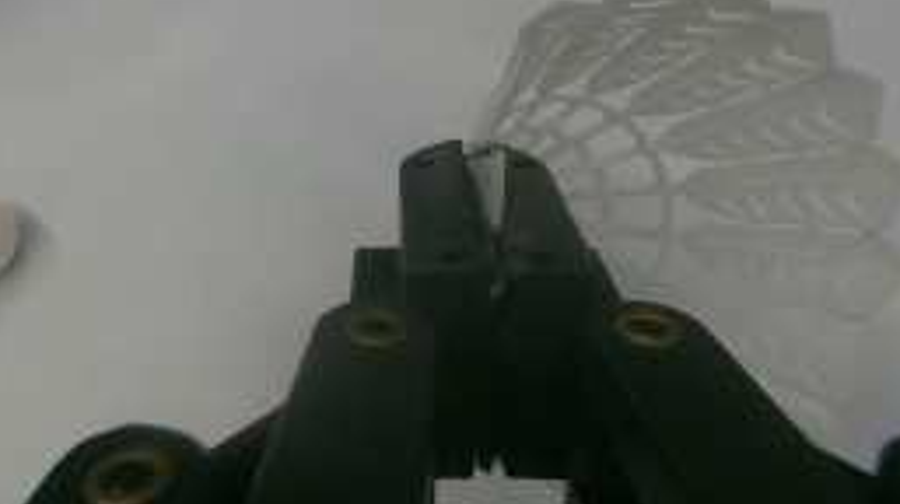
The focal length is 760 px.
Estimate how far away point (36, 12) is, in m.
0.291
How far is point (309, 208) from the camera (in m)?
0.236
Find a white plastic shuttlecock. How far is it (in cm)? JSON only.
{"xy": [695, 117], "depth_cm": 14.5}
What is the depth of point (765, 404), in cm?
6.2
